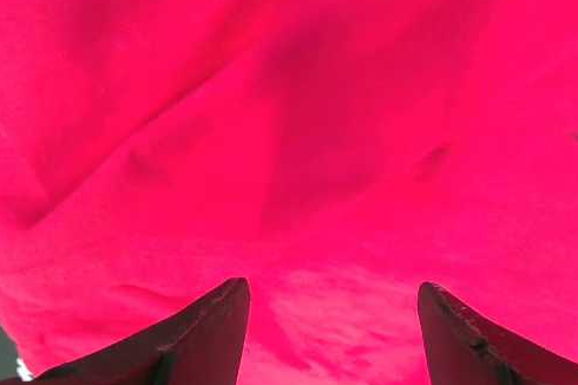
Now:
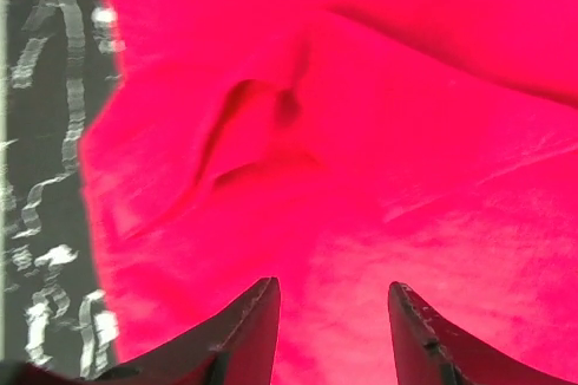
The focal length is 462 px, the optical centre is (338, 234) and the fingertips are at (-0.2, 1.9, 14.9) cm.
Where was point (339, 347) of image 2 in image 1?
[280, 267]
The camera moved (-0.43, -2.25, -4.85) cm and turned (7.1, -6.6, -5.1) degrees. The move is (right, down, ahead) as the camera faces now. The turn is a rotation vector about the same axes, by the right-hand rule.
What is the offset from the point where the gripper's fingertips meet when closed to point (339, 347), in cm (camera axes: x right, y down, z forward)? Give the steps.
In image 1: (280, 267)
Lens distortion: small
With the camera's turn undone = (280, 267) rotated by (-7.1, 6.6, 5.1) degrees = (328, 322)
Parallax in y = 322 − 347 = -25 px
Pixels from centre = 322 − 234 = 88 px
Depth = (focal length × move down − pixels from centre × move ahead) ÷ parallax = (462 × (-2.25) − 88 × (-4.85)) ÷ (-25) = (-1039.5 − (-426.8)) ÷ (-25) = -612.7 ÷ (-25) = 24.5 cm
Right of the camera = (x − centre x) × depth ÷ focal length = (339 − 338) × 24.5 ÷ 462 = 0.1 cm
Down from the camera = (y − centre y) × depth ÷ focal length = (347 − 234) × 24.5 ÷ 462 = 6.0 cm
Offset = (right, down, depth) − fingertips = (0.1, 6.0, 24.5) − (-0.2, 1.9, 14.9) = (0.3, 4.1, 9.6) cm
Between the fingers? no
